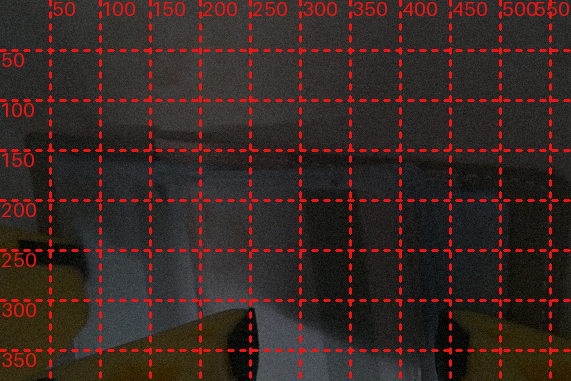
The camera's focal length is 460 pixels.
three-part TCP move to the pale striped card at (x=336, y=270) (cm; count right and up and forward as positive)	-0.3, +1.0, +0.7
